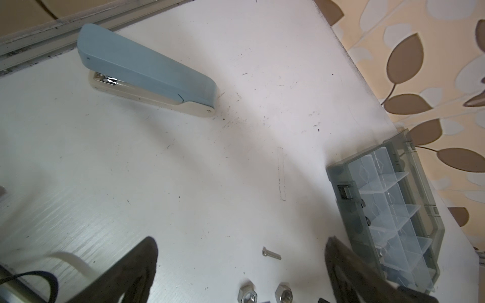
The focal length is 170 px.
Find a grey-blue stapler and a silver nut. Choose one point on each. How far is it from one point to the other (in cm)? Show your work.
Grey-blue stapler: pixel (132, 72), depth ≈ 17.6 cm
Silver nut: pixel (282, 292), depth ≈ 25.2 cm
Gap in the image plane ≈ 32.4 cm
Depth gap = 25.2 − 17.6 = 7.6 cm
Straight-line distance = √(gap in the image plane² + depth gap²) = √(32.4² + 7.6²) = 33.3 cm
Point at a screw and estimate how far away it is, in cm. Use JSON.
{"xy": [268, 254], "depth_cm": 26.2}
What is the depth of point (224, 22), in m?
0.315
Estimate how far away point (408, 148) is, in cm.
51.5
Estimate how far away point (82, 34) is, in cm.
15.7
